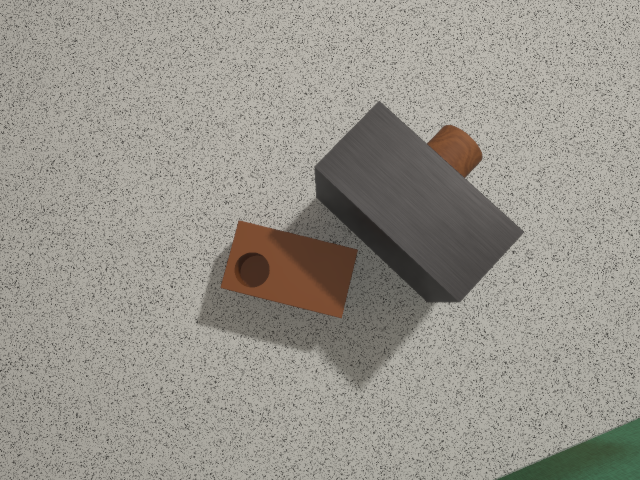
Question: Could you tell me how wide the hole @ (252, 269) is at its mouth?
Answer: 2.6cm

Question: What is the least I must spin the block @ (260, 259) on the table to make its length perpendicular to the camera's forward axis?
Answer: 14°

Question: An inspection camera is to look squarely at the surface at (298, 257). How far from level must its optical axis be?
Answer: 90°

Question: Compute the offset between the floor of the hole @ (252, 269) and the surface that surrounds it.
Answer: 2.7cm

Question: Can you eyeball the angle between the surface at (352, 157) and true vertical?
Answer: 90°

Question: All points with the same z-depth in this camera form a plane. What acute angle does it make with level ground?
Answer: 7°

